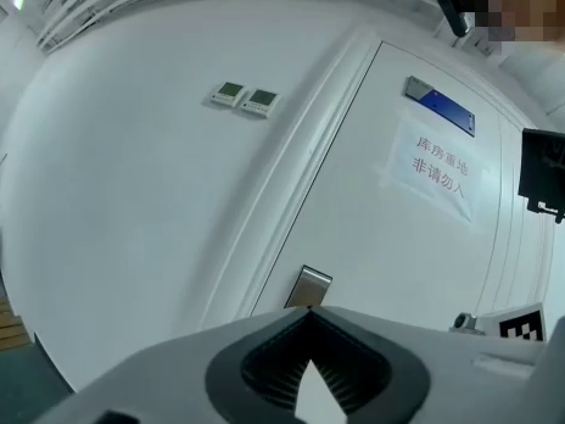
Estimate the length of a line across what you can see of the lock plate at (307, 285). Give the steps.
Real size ≈ 7.4 cm
Edges: (293, 285), (323, 299)
Size in the image = sqrt((323 - 293)^2 + (299 - 285)^2) = 33 px
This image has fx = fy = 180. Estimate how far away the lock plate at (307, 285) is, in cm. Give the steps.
Distance from the camera = focal length * real size / size in the image = 180 * 7.4 / 33 = 40.4 cm
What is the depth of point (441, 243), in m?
0.411
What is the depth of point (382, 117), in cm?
46.5
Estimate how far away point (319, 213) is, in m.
0.422
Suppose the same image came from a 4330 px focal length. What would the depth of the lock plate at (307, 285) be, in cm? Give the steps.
Distance from the camera = focal length * real size / size in the image = 4330 * 7.4 / 33 = 971.0 cm
